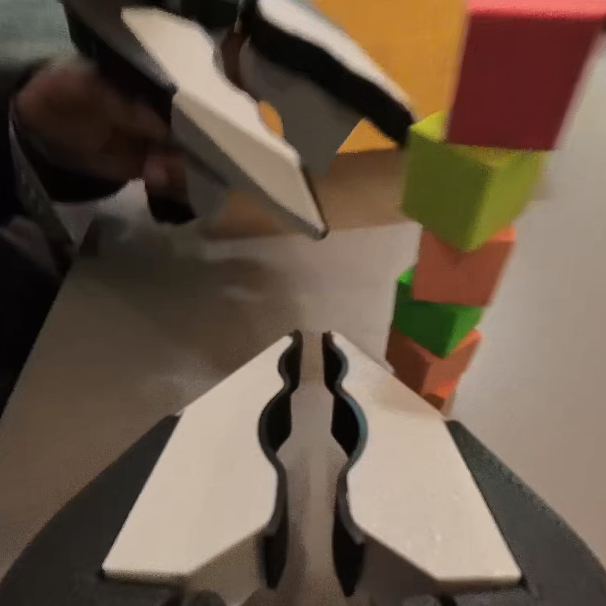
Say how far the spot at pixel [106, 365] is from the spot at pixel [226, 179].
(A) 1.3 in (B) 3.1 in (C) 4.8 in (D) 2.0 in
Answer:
C
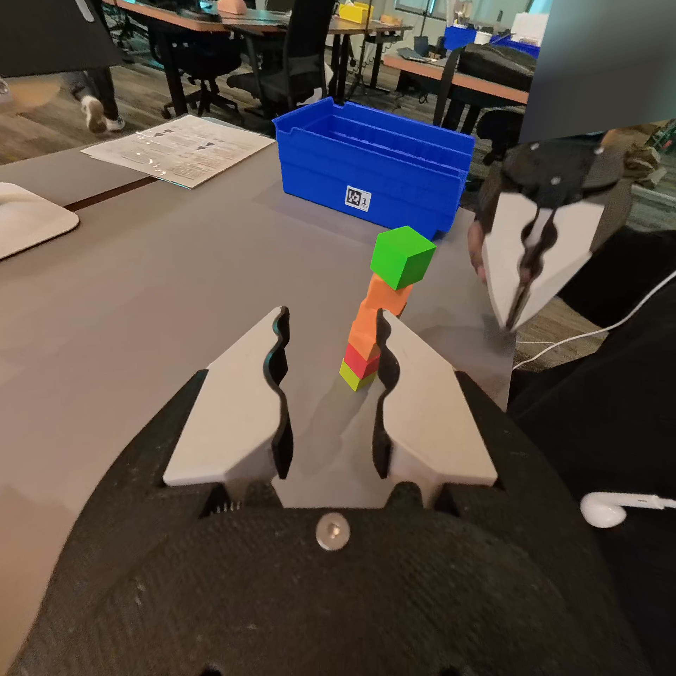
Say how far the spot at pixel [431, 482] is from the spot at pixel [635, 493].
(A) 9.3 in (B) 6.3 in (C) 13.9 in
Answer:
B
